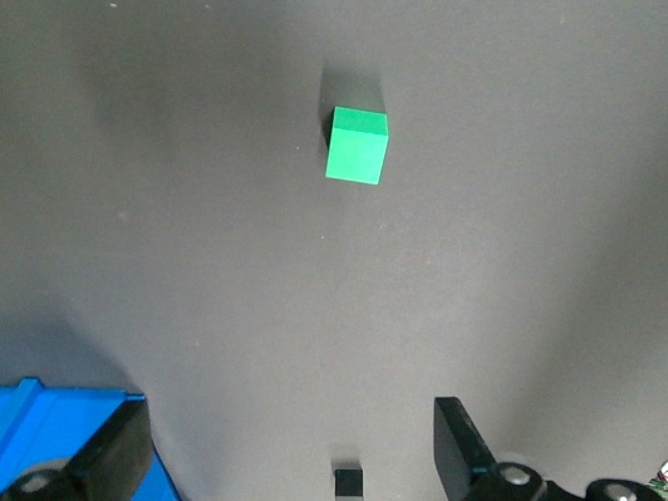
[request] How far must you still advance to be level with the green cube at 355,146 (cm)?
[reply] 15.0
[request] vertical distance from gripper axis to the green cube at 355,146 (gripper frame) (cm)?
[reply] 11.2 up
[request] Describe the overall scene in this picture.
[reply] A camera looks down on a mostly bare grey surface with a bright green cube in the upper middle. Part of a blue object shows in the lower left corner, and black gripper parts with metal fasteners reach in from the bottom. A small black item also sits at the bottom edge near the middle.
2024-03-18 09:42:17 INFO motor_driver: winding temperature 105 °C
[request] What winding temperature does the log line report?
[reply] The log reports a winding temperature of 105 °C.
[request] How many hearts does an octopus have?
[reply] An octopus has three hearts.
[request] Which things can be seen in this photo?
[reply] There is a green cube, part of a blue object, a small black block-like item and dark gripper parts on a grey surface.
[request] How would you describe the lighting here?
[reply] Soft and uneven, with diffuse shadows
